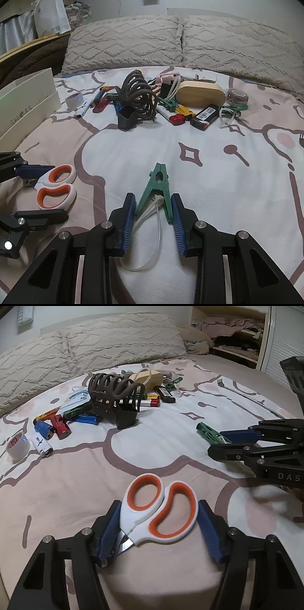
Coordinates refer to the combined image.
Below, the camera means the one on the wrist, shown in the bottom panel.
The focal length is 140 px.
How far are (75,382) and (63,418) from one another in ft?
0.567

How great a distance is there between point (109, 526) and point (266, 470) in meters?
0.120

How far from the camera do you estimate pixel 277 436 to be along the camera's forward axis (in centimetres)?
12.2

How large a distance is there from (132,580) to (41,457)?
7.26 inches

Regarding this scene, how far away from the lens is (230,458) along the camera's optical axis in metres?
0.130

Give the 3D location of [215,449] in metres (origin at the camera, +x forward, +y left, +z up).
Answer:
(0.142, -0.067, 0.010)

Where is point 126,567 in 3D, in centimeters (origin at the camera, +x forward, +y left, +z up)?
(7.8, 1.9, -7.6)

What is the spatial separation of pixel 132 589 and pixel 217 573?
61mm

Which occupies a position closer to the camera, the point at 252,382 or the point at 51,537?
the point at 51,537

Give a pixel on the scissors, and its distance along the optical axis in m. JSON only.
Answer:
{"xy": [160, 511], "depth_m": 0.103}

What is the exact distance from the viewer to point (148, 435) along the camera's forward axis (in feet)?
0.557

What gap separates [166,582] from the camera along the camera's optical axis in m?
0.070

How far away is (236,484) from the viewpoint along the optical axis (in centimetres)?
12.1

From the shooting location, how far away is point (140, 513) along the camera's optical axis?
10.2cm

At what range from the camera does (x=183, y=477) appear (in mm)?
127

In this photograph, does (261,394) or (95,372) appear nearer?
(95,372)

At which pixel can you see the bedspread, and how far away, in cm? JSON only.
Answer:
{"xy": [66, 488], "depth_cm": 12.2}

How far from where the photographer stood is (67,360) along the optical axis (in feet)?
1.424

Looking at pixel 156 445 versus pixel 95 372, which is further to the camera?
pixel 95 372
